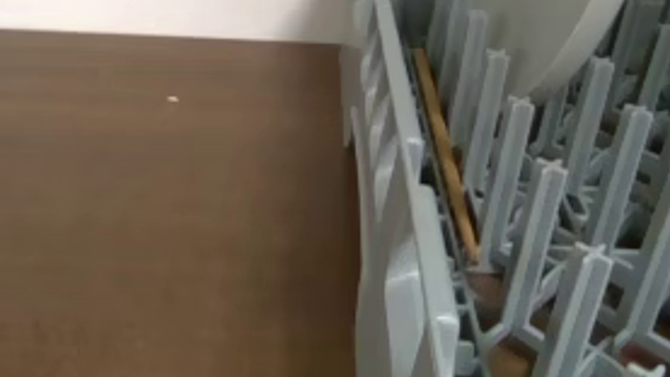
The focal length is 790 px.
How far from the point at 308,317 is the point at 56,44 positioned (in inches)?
13.44

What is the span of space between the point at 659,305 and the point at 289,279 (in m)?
0.163

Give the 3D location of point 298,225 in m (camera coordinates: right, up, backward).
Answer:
(-0.019, -0.019, -0.415)

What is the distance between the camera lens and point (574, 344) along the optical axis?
27.5cm

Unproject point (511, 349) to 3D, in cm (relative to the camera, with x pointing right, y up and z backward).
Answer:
(7.4, -6.8, -34.1)

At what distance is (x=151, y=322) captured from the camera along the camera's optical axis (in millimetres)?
348

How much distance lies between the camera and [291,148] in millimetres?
482

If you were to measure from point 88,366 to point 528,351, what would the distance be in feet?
0.602

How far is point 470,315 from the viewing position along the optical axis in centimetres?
34.1

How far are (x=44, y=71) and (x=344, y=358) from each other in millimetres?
328

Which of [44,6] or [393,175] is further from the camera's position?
[44,6]

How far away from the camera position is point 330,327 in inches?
13.97

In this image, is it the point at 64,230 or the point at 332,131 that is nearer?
the point at 64,230

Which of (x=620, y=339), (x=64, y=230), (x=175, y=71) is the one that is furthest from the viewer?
(x=175, y=71)

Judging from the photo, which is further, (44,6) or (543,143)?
(44,6)

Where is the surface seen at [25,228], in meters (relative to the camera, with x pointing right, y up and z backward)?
(-0.157, -0.020, -0.394)

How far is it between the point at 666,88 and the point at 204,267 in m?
0.320

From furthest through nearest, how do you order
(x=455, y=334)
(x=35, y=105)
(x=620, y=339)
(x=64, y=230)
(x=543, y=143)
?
1. (x=35, y=105)
2. (x=543, y=143)
3. (x=64, y=230)
4. (x=620, y=339)
5. (x=455, y=334)

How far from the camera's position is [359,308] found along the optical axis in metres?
0.332

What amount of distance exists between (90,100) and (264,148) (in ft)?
0.420

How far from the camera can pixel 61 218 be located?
1.327 ft

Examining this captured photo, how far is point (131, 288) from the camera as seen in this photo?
36.5 cm

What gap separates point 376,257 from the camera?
298 mm
